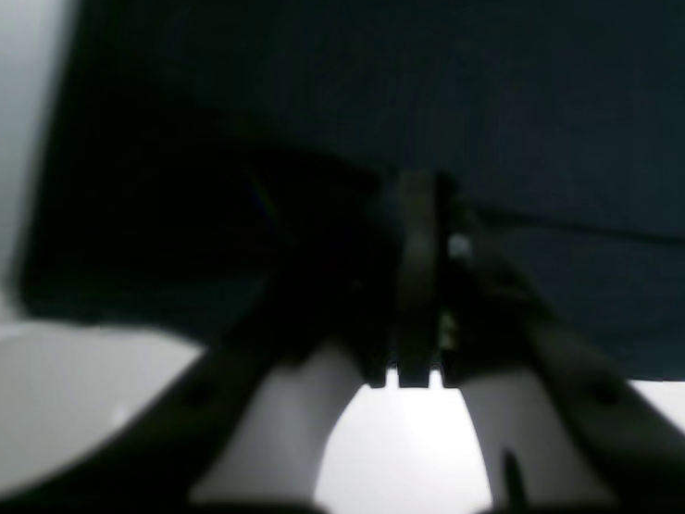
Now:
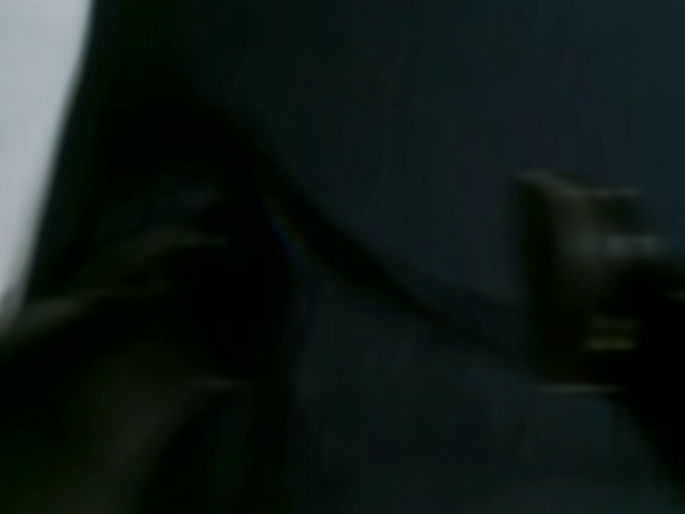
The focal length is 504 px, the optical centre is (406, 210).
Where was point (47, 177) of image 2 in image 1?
out of view
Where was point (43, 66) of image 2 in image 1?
out of view
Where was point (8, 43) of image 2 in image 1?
out of view
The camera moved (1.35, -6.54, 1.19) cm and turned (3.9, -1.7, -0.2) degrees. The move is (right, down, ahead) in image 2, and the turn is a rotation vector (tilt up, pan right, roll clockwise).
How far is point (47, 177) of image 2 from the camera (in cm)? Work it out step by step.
Same point in image 1: out of view, so can't triangulate
Depth ~ 15.7 cm
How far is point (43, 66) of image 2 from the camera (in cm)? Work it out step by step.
Same point in image 1: out of view, so can't triangulate
Depth ~ 15.7 cm
